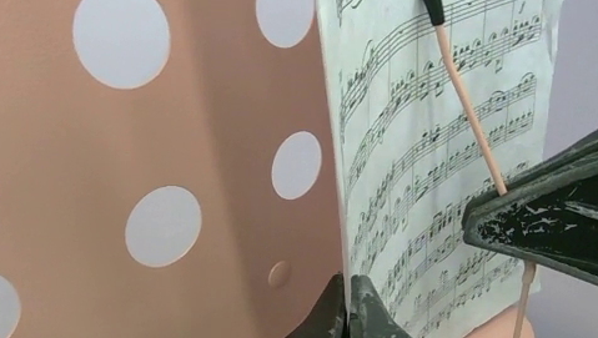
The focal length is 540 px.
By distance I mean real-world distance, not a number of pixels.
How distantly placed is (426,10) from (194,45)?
0.292 ft

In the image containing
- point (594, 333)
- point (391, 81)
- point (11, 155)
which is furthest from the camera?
point (594, 333)

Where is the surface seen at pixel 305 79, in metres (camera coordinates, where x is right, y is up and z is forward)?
(0.002, 0.022, 0.134)

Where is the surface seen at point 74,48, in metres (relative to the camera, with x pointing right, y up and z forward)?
(-0.037, 0.020, 0.094)

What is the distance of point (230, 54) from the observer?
0.117m

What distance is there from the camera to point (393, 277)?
196 mm

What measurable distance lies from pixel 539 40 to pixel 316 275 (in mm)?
145

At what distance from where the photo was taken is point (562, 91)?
0.734 meters

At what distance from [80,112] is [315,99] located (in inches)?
2.31

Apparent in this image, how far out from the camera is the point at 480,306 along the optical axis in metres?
0.274

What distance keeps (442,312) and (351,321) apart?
0.156 metres

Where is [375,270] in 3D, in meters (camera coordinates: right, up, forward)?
(0.026, -0.034, 0.180)

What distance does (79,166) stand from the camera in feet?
0.329

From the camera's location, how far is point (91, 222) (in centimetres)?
10.6

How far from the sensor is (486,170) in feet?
0.768

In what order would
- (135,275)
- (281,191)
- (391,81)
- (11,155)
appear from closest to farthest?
(11,155), (135,275), (281,191), (391,81)

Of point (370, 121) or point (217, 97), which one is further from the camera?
point (370, 121)

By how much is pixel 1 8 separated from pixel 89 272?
0.163ft

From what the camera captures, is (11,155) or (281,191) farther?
(281,191)

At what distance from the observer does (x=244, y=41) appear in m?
0.118

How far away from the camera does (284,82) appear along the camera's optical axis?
0.129 metres

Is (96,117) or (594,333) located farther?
(594,333)

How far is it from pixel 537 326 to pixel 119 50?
0.934 m
